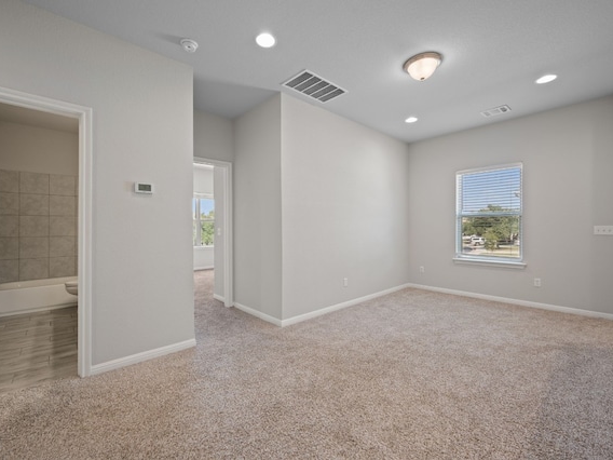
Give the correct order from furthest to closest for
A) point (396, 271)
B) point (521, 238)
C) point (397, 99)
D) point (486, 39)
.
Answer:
point (396, 271) → point (521, 238) → point (397, 99) → point (486, 39)

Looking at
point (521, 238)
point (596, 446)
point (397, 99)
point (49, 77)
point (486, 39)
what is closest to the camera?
point (596, 446)

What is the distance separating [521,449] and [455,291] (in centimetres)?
384

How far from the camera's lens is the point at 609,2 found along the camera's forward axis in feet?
7.09

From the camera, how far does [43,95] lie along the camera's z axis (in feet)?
6.85

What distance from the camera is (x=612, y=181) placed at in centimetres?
378

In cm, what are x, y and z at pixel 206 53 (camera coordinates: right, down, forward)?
(-94, -165, 264)

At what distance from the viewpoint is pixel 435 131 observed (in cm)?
503

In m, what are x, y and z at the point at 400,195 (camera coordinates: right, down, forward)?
(1.79, -0.65, 5.56)

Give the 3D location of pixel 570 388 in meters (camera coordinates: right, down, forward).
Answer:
(1.93, 1.16, 2.18)

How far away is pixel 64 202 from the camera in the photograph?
15.1ft

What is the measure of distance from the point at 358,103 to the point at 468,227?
9.60 ft

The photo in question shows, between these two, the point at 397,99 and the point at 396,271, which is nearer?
the point at 397,99

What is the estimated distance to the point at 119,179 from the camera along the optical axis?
2.39m

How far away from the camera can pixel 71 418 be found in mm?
1746

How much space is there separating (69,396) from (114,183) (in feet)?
5.36

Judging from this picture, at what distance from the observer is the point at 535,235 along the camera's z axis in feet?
14.3

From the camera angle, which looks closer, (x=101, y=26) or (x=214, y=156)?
(x=101, y=26)

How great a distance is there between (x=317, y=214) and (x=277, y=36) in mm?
2109

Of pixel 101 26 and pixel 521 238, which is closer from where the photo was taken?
pixel 101 26

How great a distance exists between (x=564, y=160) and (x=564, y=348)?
266 centimetres

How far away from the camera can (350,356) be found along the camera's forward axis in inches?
105

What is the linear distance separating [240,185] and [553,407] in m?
3.83
